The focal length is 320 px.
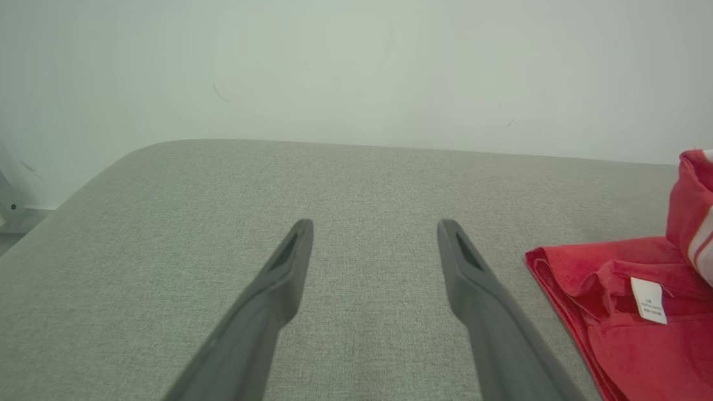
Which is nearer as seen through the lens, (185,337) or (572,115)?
(185,337)

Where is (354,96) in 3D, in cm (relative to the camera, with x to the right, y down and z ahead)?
(-0.5, -19.7, 59.4)

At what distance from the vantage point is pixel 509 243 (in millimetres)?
286

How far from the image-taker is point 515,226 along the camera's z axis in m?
0.307

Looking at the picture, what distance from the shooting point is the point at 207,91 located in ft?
1.931

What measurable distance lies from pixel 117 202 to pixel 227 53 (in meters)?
0.339

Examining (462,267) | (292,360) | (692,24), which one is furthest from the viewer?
(692,24)

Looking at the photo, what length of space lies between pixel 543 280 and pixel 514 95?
467mm

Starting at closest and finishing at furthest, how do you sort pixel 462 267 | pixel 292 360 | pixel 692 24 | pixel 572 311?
pixel 462 267, pixel 292 360, pixel 572 311, pixel 692 24

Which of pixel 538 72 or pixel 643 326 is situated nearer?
pixel 643 326

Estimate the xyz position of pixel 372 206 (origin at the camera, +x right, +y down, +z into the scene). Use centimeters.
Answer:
(1.6, 0.6, 32.4)

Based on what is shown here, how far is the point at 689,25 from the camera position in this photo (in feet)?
1.719

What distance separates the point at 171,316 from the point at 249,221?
0.338ft

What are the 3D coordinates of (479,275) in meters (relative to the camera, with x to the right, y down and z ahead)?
(0.031, 0.019, 0.080)

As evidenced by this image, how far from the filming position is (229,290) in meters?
0.240

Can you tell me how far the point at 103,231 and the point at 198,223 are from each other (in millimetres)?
88

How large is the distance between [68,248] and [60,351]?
0.114 m

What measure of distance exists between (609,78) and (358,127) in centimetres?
50.3

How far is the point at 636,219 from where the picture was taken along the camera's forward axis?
0.333 metres

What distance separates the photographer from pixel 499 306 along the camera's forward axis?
2.78 inches

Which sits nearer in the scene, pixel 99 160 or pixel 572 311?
pixel 572 311

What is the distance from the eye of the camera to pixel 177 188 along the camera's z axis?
34.9cm

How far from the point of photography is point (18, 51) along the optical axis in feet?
1.788
